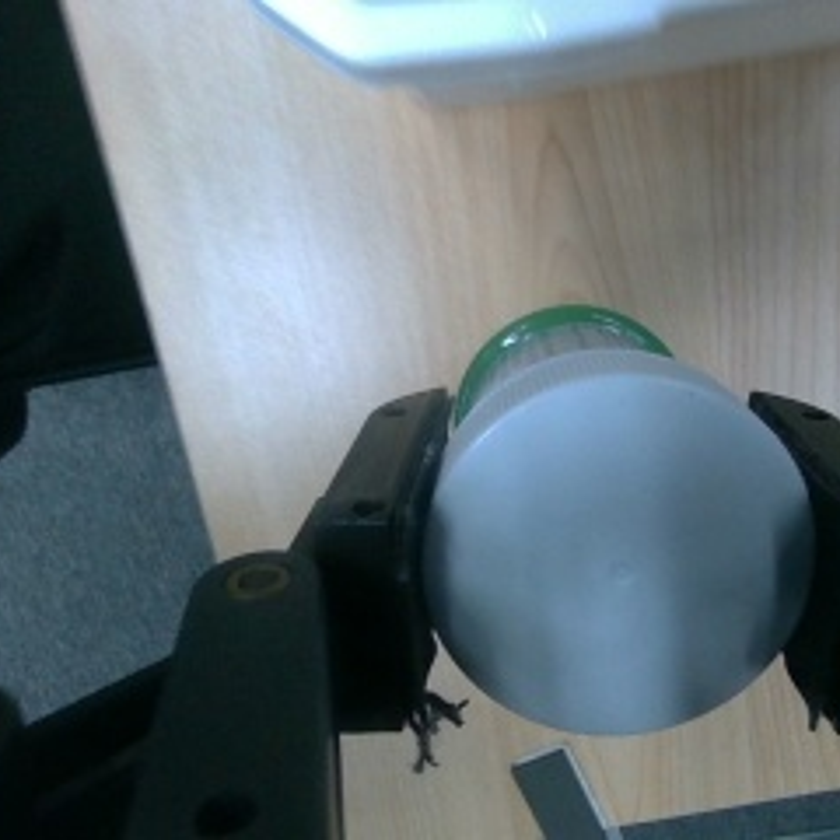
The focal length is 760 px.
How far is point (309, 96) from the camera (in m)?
0.213
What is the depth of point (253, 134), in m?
0.215
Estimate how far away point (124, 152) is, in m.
0.214
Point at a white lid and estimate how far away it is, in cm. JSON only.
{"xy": [621, 533], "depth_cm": 7.7}
